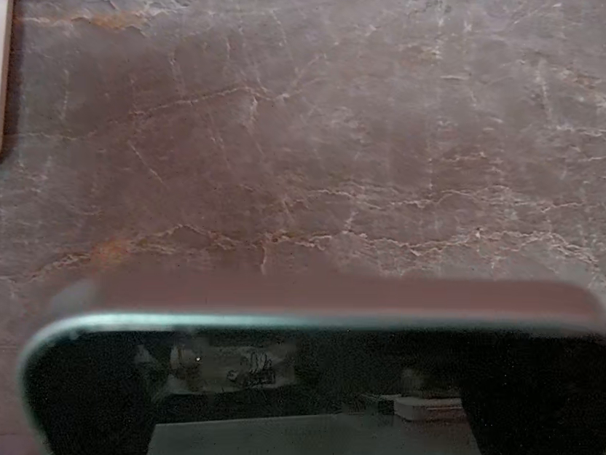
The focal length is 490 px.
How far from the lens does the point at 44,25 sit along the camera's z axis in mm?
234

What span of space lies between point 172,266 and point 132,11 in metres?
0.112

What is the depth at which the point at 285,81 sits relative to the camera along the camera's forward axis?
0.734ft

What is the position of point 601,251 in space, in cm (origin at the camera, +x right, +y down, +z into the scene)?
(12.3, 1.0, 19.6)

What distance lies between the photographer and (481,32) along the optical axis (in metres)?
0.230

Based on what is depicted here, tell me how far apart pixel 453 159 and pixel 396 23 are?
0.214ft

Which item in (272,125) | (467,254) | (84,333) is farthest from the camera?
(272,125)

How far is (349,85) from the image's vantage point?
22.3 centimetres

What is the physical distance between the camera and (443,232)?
0.657 feet

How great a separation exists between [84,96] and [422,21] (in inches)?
5.94

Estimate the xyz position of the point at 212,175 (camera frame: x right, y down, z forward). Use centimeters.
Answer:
(-3.7, -1.9, 21.0)

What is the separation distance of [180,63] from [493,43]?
5.46 inches

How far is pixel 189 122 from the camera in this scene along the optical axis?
8.59 inches

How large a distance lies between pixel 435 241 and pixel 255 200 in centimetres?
7.5

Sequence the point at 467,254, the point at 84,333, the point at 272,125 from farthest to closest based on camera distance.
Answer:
the point at 272,125, the point at 467,254, the point at 84,333

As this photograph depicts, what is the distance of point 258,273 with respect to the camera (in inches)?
7.72

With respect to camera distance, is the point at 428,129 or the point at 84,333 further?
the point at 428,129

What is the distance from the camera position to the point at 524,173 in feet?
0.683

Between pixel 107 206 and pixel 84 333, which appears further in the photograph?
pixel 107 206

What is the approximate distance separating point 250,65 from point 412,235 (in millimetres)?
99

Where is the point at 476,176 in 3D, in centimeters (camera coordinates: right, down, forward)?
(7.3, -1.9, 20.8)

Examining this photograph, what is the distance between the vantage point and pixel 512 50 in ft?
0.746
